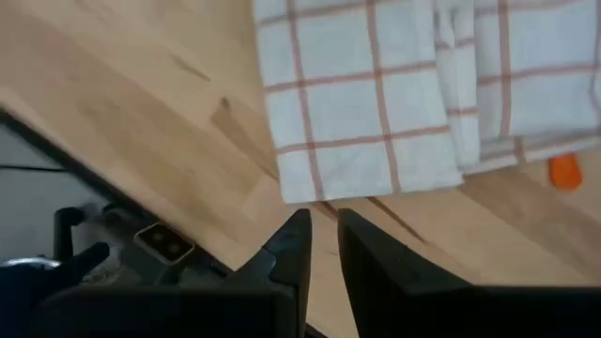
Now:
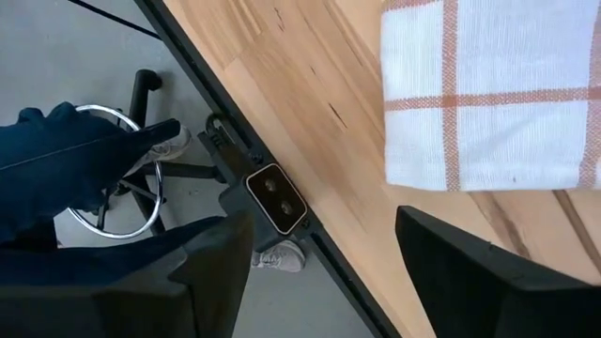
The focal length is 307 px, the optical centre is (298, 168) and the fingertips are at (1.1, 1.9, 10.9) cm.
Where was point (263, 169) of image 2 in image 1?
[149, 228]
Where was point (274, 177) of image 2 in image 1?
[161, 231]
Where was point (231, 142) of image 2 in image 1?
[124, 220]
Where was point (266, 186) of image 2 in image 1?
[155, 238]
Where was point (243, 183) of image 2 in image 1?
[133, 240]
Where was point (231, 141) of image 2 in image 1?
[124, 219]
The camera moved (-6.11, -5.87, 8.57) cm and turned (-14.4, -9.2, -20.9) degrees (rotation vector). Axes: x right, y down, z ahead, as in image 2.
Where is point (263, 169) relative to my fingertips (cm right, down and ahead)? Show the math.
Same point in image 1: (149, 228)
Lens distortion: small
Without the rotation = (149, 228) rotated by (14.4, 9.2, 20.9) degrees = (208, 105)
Shift in y = 105 - 169 = -64 px
Pixels from centre = 105 - 168 = -63 px
Depth = (focal length × move down - pixels from centre × move ahead) / shift = (307 × (-5.87) - (-63) × 8.57) / (-64) = (-1802.09 - (-539.91)) / (-64) = -1262.18 / (-64) = 19.7 cm
Right of the camera = (x - centre x) × depth / focal length = (263 - 298) × 19.7 / 307 = -2.2 cm
Down from the camera = (y - centre y) × depth / focal length = (169 - 168) × 19.7 / 307 = 0.1 cm
From the fingertips = (right, down, depth) - fingertips = (-2.2, 0.1, 19.7) - (1.1, 1.9, 10.9) = (-3.3, -1.8, 8.8) cm
Between the fingers? no
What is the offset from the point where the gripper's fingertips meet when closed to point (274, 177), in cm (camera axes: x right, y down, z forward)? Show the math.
Same point in image 1: (161, 231)
Lens distortion: small
Without the rotation = (161, 231) rotated by (14.4, 9.2, 20.9) degrees = (217, 112)
Shift in y = 112 - 177 = -65 px
Pixels from centre = 112 - 168 = -56 px
Depth = (focal length × move down - pixels from centre × move ahead) / shift = (307 × (-5.87) - (-56) × 8.57) / (-65) = (-1802.09 - (-479.92)) / (-65) = -1322.17 / (-65) = 20.3 cm
Right of the camera = (x - centre x) × depth / focal length = (274 - 298) × 20.3 / 307 = -1.6 cm
Down from the camera = (y - centre y) × depth / focal length = (177 - 168) × 20.3 / 307 = 0.6 cm
From the fingertips = (right, down, depth) - fingertips = (-1.6, 0.6, 20.3) - (1.1, 1.9, 10.9) = (-2.7, -1.3, 9.4) cm
Between the fingers? no
